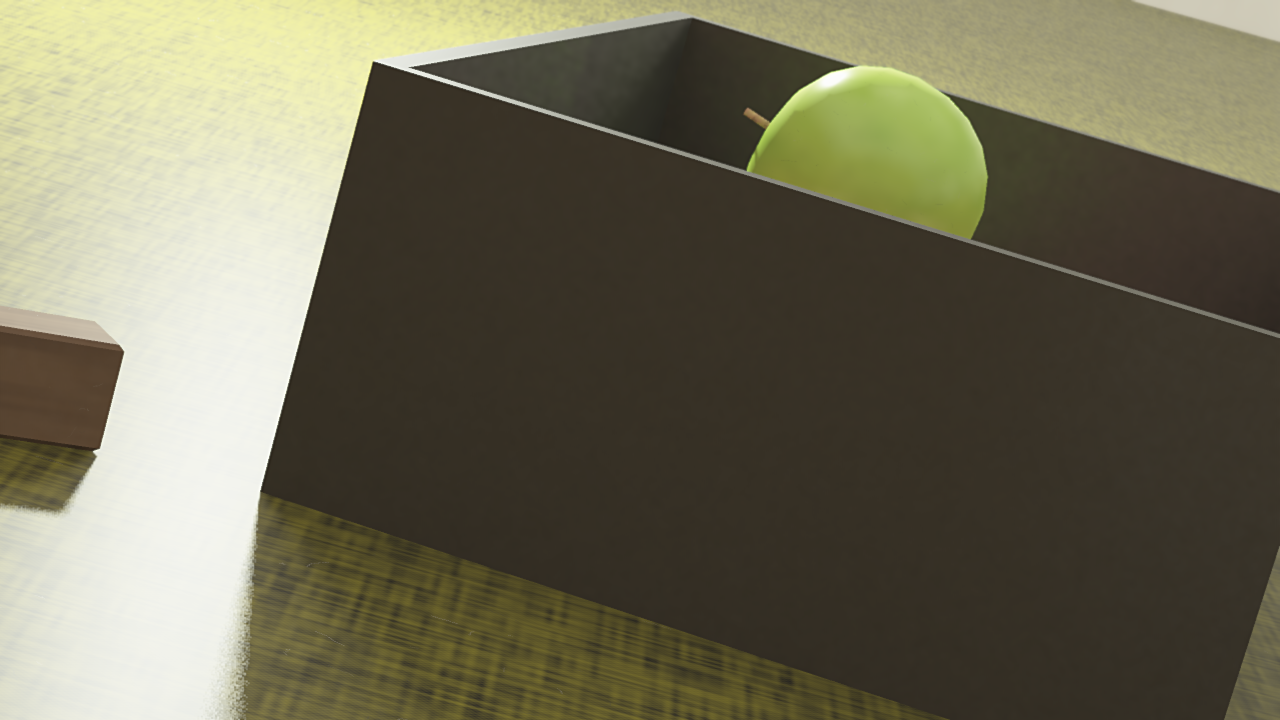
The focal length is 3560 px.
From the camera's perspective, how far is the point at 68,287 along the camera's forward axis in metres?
1.135

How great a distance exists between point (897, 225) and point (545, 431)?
0.355 ft

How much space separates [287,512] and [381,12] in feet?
3.886

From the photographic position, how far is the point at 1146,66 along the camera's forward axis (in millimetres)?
3361

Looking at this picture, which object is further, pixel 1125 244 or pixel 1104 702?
pixel 1125 244

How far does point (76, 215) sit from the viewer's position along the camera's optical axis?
1.253 metres

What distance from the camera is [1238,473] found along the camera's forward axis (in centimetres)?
89.6

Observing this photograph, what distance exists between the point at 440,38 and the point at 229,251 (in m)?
0.802

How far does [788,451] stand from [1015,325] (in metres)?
0.068

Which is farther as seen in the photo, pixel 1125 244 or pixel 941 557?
pixel 1125 244

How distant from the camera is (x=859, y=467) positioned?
0.917m

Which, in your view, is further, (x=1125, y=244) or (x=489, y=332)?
(x=1125, y=244)

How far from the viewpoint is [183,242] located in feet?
4.128

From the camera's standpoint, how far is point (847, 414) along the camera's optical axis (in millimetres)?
916

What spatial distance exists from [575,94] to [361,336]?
0.222 m

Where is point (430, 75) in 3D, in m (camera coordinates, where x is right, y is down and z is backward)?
(-0.055, -0.075, -0.934)

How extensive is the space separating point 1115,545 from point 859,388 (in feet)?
0.250

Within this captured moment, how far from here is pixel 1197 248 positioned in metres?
1.261

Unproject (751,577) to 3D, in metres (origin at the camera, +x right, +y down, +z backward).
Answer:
(0.029, 0.057, -0.927)

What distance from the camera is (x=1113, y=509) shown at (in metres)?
0.904

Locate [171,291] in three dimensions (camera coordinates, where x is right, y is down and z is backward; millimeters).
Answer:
(-154, -23, -1172)
